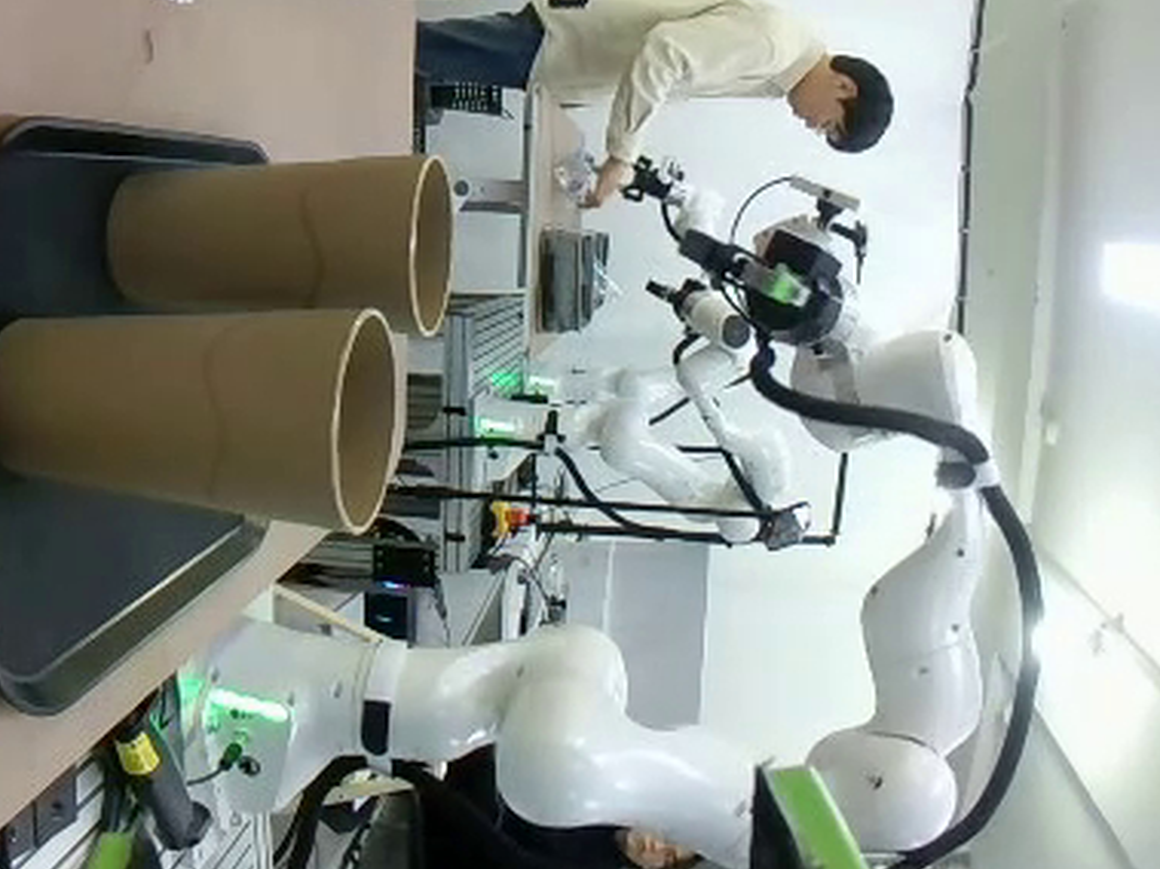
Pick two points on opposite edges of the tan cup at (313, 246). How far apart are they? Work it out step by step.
True span ≈ 16.9 cm
Edge pixels: (108, 246), (451, 246)
Span in the image = 451 - 108 = 343 px
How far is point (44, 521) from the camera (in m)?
0.471
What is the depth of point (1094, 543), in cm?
308.2
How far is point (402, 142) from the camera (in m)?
1.080
